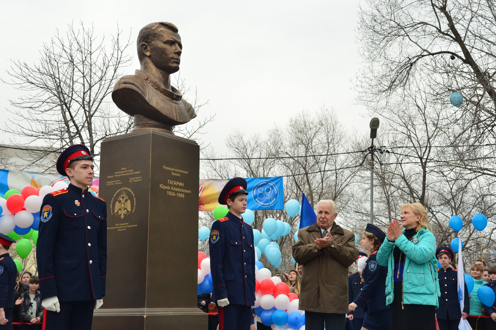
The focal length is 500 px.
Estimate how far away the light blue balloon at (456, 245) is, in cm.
1146.1
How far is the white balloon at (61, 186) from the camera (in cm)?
1020.3
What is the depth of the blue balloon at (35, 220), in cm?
978.9
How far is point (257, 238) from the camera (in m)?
11.867
